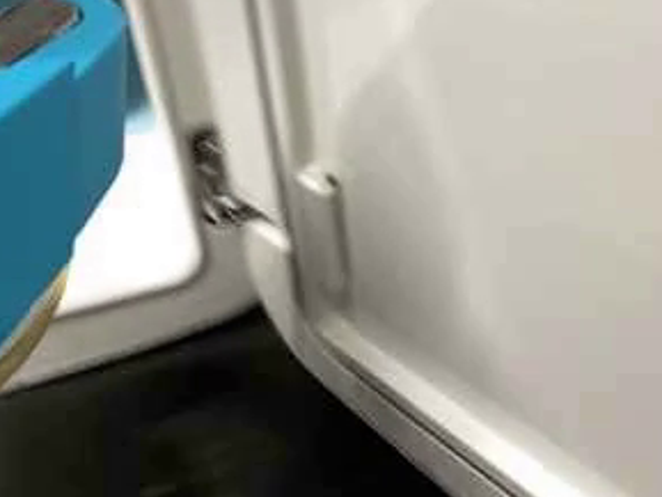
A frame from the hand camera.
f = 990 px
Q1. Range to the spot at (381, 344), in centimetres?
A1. Roughly 25.7cm from the viewpoint.

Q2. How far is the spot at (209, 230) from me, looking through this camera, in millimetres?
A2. 288mm.

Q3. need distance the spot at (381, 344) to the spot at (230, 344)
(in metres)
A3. ~0.094m

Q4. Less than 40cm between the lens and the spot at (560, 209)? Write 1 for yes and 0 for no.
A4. 1

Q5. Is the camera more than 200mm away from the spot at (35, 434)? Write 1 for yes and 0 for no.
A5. 1

